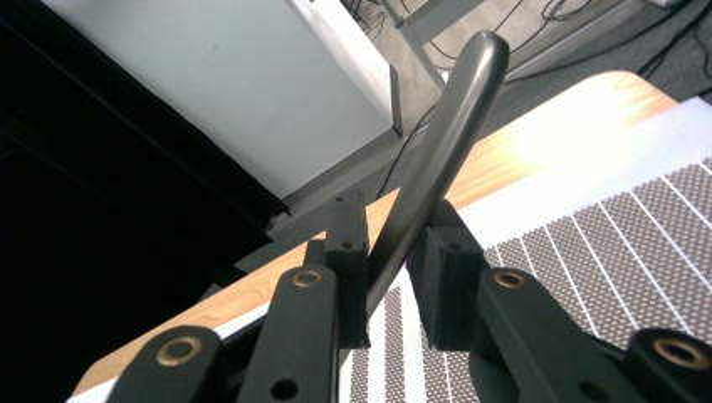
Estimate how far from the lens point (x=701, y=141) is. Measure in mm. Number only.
160
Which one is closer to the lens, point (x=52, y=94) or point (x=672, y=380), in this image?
point (x=672, y=380)
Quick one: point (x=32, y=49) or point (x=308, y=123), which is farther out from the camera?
point (x=308, y=123)
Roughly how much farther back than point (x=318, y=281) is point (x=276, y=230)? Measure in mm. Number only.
1963
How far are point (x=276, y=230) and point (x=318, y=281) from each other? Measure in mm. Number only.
2016
